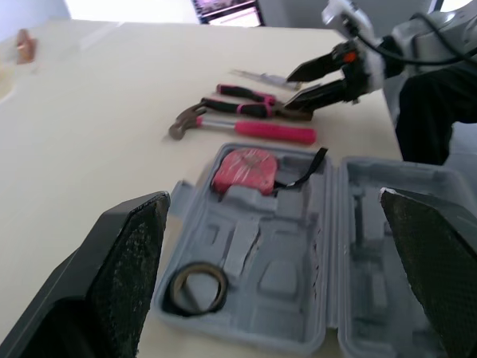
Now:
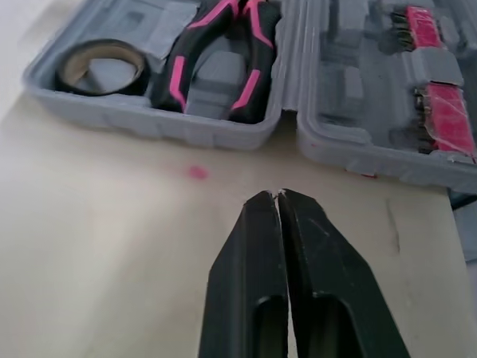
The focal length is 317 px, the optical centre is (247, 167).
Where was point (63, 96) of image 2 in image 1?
[175, 319]
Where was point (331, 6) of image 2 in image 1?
[356, 209]
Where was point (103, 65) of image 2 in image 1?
[196, 281]
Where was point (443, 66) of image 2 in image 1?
hidden
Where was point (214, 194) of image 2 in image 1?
out of view
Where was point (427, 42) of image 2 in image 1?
hidden
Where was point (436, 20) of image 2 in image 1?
hidden
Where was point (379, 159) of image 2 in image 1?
out of view
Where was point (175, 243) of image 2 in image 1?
out of view
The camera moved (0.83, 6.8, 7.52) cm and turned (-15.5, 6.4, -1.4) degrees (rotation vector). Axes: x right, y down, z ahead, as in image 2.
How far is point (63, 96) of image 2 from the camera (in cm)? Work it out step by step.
Same point in image 1: (175, 319)
Lens distortion: small
With the camera's turn undone = (175, 319) rotated by (15.5, -6.4, 1.4) degrees = (142, 224)
Shift in y = 224 - 96 = 128 px
Pixels from centre = 224 - 167 = 57 px
Depth = (focal length * move down - pixels from centre * move ahead) / shift = (317 * 6.8 - 57 * 7.52) / 128 = (2155.6 - 428.64) / 128 = 1726.96 / 128 = 13.5 cm
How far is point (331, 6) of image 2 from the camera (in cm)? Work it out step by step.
Same point in image 1: (356, 209)
Lens distortion: small
With the camera's turn undone = (356, 209) rotated by (15.5, -6.4, 1.4) degrees = (318, 125)
Shift in y = 125 - 6 = 119 px
Pixels from centre = 125 - 167 = -42 px
Depth = (focal length * move down - pixels from centre * move ahead) / shift = (317 * 6.8 - (-42) * 7.52) / 119 = (2155.6 - (-315.84)) / 119 = 2471.44 / 119 = 20.8 cm
